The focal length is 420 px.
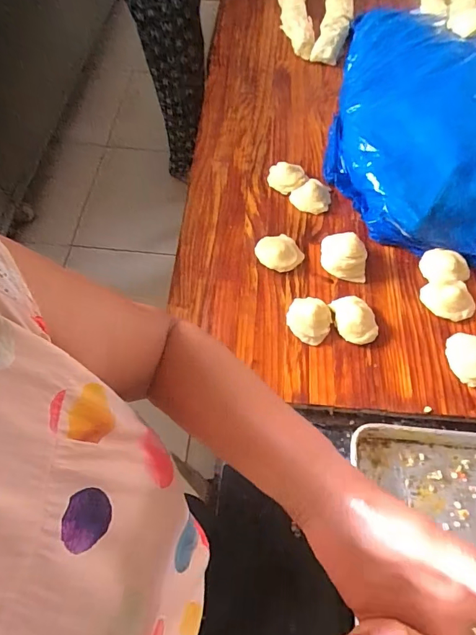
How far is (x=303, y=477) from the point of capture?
270mm

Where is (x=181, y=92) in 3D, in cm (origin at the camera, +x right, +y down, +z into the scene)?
(-20.6, -81.8, 154.0)

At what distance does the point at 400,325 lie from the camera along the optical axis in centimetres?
74.6

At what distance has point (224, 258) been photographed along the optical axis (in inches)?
32.11

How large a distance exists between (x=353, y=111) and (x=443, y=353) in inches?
21.96

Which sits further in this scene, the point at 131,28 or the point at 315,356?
the point at 131,28

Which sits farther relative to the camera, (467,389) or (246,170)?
(246,170)

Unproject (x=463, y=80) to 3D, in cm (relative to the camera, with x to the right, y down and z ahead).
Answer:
(47.2, -49.5, 88.0)

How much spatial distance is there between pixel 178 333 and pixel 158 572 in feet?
0.588

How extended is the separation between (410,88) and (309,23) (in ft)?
1.050

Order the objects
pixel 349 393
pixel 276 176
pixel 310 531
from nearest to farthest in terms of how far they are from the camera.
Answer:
pixel 310 531 → pixel 349 393 → pixel 276 176

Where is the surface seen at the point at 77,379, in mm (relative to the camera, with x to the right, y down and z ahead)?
(-96, 37, 254)

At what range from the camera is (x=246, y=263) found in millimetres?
797

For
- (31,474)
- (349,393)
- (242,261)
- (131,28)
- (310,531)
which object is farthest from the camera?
(131,28)

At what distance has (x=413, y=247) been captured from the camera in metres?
0.805

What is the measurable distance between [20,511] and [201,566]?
235mm

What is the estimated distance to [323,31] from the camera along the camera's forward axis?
1.069 metres

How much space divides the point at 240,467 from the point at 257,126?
0.838m

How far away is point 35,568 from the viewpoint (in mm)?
223

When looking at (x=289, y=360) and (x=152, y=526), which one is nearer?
(x=152, y=526)

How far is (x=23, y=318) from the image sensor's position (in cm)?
23.5

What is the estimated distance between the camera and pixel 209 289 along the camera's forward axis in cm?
78.6

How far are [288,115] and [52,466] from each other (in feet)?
3.045
